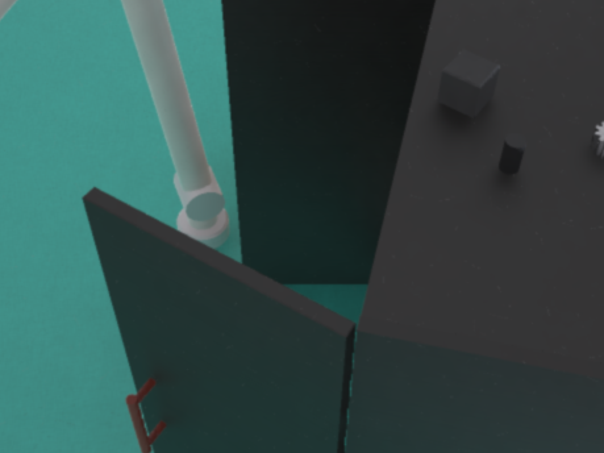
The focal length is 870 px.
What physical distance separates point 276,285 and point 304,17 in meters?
0.439

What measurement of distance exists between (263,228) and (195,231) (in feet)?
0.559

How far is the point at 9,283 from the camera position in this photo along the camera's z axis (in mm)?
1348

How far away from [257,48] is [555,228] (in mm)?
467

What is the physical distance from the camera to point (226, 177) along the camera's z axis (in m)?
1.494

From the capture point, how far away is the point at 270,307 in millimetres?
626

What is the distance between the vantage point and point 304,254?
1288 mm

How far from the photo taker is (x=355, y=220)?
122.8cm

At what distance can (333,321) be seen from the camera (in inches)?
23.71

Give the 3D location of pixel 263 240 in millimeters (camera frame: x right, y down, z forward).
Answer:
(-55, 20, 1263)

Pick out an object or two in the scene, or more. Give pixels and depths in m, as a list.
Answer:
- cap (512, 153): 0.676 m

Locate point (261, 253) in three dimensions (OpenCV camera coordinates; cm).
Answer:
(-6.0, 4.0, 128.6)

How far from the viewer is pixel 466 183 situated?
2.255ft

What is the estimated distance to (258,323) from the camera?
652mm
